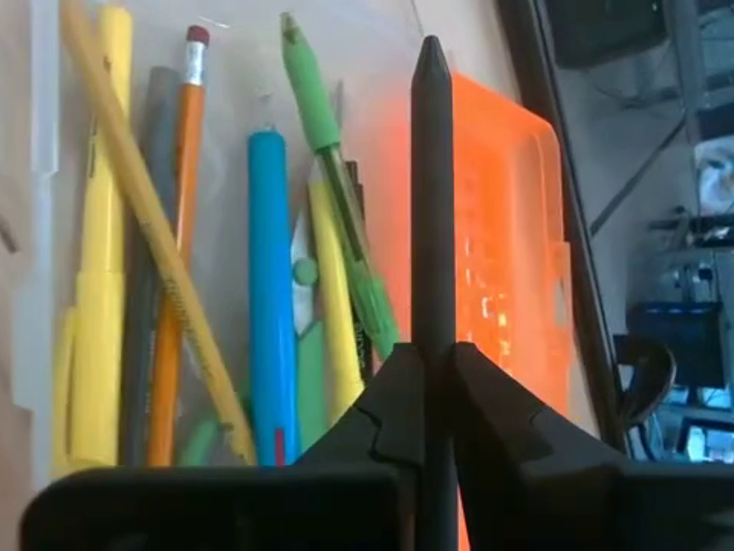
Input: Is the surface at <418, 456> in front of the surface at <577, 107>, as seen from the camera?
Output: Yes.
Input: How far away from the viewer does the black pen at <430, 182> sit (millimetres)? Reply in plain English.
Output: The z-distance from the camera to the black pen at <430, 182> is 105 mm.
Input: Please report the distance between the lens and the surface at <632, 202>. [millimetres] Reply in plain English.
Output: Measured from the camera, the surface at <632, 202> is 3046 mm away.
